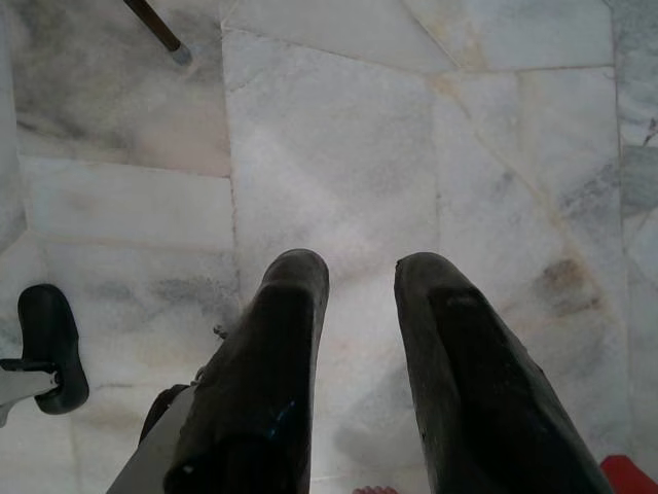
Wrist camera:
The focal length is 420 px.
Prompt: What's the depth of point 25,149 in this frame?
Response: 25 inches.

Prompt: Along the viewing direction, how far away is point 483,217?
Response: 27 inches.

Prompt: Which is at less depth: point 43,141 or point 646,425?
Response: Point 43,141.

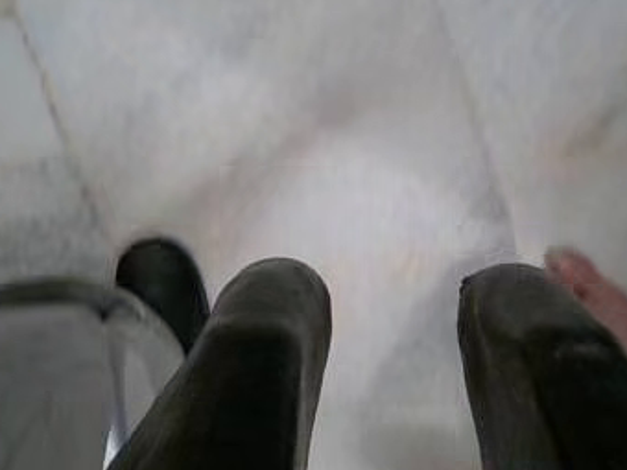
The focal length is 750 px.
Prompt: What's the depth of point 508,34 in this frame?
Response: 25 inches.

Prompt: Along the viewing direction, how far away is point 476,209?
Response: 25 inches.

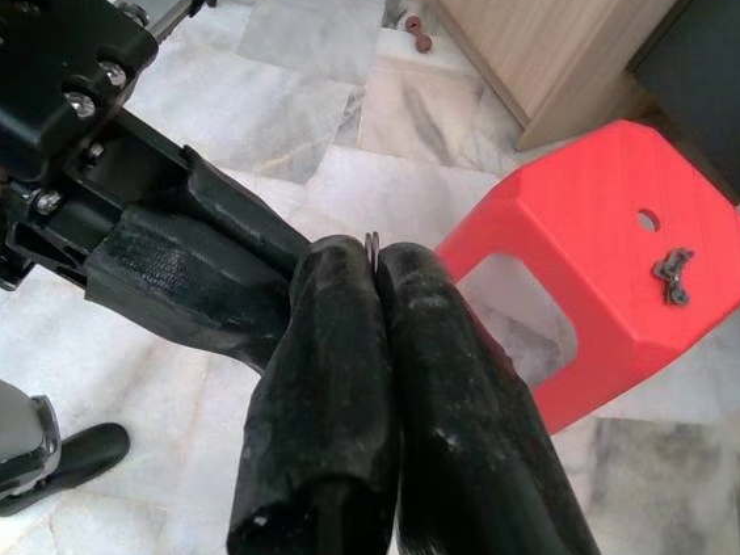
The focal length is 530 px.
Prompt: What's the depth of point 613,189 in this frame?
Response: 25 inches.

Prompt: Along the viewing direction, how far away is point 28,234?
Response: 4 inches.

